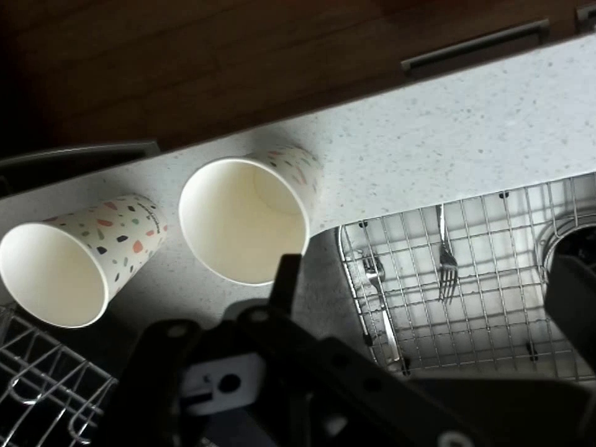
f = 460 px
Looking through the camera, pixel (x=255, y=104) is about 52.5 in away.
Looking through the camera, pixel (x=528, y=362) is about 25.4 in away.
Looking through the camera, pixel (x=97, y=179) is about 17.7 in away.
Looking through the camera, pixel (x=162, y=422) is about 3.3 in away.
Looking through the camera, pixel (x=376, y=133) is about 14.3 in away.
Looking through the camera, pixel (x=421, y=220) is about 24.0 in away.
